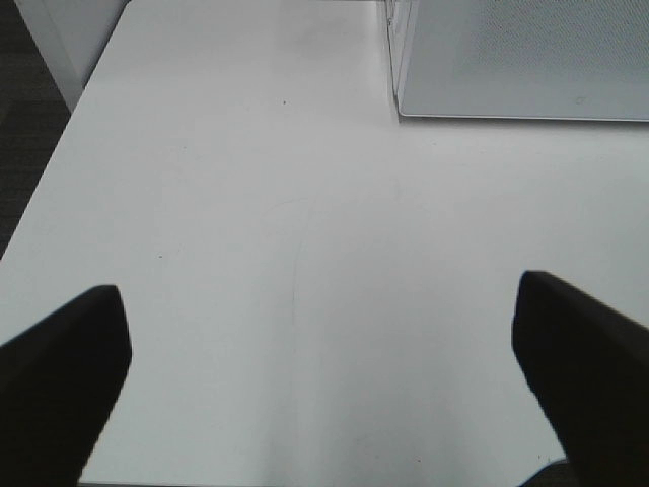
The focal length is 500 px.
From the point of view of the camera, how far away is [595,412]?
0.093m

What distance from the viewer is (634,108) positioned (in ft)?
1.692

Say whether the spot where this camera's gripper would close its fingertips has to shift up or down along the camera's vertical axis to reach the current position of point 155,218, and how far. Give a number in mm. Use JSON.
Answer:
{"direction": "up", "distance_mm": 34}

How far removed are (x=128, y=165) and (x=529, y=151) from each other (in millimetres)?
411

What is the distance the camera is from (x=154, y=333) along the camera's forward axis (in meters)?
0.395

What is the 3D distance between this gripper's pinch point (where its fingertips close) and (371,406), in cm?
26.4

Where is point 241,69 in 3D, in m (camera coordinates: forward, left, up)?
(0.604, 0.097, 0.183)

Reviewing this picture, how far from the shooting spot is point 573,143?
0.530 metres

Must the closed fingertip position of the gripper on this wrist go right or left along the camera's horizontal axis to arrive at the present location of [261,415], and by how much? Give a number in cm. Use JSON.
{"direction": "left", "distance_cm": 4.4}

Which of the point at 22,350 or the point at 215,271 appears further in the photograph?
the point at 215,271

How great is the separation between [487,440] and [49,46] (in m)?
0.571

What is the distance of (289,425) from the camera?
0.354 m

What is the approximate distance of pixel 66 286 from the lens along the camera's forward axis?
0.419m

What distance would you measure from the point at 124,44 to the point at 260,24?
0.567 ft

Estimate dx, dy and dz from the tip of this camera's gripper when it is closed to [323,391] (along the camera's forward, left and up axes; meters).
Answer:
(0.248, -0.001, -0.093)

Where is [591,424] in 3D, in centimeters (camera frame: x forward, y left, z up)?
(9.4, -5.0, -3.8)

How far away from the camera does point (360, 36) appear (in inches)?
25.59

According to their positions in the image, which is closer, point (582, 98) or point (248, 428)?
point (248, 428)

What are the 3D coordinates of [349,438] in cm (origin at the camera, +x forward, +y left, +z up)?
(34.9, -1.8, -15.0)

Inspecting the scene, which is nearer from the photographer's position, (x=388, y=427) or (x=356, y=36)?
(x=388, y=427)

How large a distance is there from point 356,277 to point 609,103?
322 millimetres

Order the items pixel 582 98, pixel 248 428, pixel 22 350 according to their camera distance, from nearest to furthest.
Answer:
1. pixel 22 350
2. pixel 248 428
3. pixel 582 98

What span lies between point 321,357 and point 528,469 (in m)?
0.158

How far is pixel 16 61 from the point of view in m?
1.795

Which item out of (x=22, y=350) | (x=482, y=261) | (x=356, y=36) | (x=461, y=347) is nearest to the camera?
(x=22, y=350)

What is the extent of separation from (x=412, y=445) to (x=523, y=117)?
13.98 inches

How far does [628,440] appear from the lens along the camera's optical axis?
83 mm
